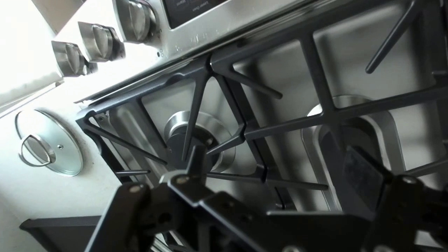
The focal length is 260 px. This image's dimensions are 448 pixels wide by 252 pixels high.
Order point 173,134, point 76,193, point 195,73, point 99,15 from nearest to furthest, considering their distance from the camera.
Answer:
point 195,73 < point 99,15 < point 173,134 < point 76,193

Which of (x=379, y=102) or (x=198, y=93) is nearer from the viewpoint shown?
(x=379, y=102)

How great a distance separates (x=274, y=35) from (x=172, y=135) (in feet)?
0.788

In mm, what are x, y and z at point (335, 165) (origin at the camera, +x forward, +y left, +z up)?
(355, -152, -53)

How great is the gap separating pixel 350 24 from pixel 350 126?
0.117 metres

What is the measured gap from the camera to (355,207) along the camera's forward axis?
36.9cm

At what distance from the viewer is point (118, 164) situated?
1.534 ft

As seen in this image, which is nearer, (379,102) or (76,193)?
(379,102)

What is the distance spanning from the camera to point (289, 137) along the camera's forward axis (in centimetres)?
39.5

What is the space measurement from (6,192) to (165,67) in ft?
2.588

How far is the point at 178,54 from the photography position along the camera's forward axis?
1.023 ft

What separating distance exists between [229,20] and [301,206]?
298mm

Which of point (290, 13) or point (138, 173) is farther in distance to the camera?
point (138, 173)

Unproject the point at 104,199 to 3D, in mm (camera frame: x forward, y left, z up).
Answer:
(610, 289, -172)

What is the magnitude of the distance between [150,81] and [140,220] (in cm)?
27.2

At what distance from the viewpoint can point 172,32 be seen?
0.306 meters

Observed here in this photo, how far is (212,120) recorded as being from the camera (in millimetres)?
421

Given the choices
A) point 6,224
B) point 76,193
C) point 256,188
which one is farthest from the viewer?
point 6,224

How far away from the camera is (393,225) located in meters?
0.080

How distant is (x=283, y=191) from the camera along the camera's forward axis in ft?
1.268

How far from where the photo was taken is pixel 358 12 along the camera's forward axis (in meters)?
0.232

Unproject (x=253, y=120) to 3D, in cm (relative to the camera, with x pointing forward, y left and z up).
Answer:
(33.6, -3.6, 0.9)

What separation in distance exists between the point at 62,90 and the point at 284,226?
0.494m
